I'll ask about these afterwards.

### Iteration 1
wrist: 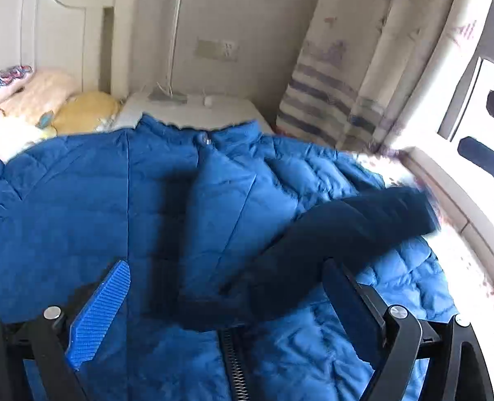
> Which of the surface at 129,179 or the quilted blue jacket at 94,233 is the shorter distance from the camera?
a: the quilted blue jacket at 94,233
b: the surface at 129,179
a: the quilted blue jacket at 94,233

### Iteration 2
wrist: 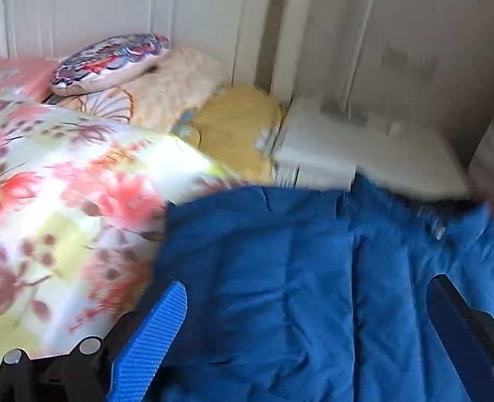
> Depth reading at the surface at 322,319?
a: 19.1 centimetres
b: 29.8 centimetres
a: 19.1 centimetres
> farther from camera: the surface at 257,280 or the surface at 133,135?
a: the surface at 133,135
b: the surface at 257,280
a: the surface at 133,135
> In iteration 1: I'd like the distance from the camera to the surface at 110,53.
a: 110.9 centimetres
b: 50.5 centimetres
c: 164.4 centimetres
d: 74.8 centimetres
d: 74.8 centimetres

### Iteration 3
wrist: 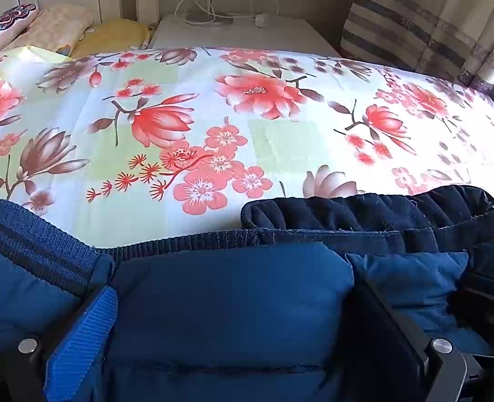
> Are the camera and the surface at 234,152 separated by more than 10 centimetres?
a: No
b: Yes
b: Yes
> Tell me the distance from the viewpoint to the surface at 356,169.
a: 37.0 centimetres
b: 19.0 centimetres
b: 19.0 centimetres
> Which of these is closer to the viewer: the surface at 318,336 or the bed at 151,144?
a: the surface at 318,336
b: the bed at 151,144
a: the surface at 318,336

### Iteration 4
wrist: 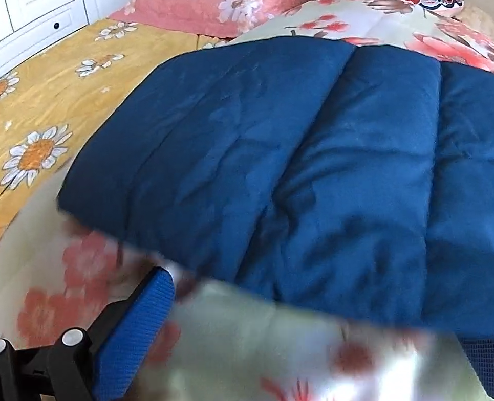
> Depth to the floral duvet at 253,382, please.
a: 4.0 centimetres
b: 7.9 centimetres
b: 7.9 centimetres
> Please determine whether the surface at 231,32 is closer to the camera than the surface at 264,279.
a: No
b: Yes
a: No
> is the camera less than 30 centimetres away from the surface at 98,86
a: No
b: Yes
a: No
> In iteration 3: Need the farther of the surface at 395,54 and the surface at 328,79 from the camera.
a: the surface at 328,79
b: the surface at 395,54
b: the surface at 395,54
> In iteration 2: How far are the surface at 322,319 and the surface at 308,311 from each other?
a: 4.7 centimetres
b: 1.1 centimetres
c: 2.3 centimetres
b: 1.1 centimetres
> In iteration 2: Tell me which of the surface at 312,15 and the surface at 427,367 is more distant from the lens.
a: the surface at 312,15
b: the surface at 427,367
a: the surface at 312,15
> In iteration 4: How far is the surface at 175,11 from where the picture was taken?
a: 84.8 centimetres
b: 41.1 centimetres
a: 84.8 centimetres
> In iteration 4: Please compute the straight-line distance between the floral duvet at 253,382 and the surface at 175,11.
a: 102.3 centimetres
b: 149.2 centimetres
a: 102.3 centimetres
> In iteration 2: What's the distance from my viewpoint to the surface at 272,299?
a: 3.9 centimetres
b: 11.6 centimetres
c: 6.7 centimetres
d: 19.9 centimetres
d: 19.9 centimetres
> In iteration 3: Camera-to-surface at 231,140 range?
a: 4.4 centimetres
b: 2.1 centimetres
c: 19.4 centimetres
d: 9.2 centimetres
c: 19.4 centimetres
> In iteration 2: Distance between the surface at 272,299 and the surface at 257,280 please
1.9 centimetres.
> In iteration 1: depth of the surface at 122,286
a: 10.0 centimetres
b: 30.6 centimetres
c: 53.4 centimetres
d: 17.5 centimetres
a: 10.0 centimetres
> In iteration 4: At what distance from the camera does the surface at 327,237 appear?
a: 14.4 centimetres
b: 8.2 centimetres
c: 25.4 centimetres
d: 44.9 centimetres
b: 8.2 centimetres
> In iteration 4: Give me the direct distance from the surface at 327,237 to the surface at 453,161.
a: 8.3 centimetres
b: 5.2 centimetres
b: 5.2 centimetres
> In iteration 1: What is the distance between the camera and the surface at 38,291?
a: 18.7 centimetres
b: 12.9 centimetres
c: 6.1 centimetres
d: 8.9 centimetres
b: 12.9 centimetres
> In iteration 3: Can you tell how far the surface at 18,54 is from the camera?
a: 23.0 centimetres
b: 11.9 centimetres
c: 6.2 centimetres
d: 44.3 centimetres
a: 23.0 centimetres
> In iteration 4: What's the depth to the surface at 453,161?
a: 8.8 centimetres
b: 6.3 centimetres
a: 8.8 centimetres
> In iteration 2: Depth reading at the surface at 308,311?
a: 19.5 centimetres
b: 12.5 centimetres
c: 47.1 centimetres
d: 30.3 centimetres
a: 19.5 centimetres
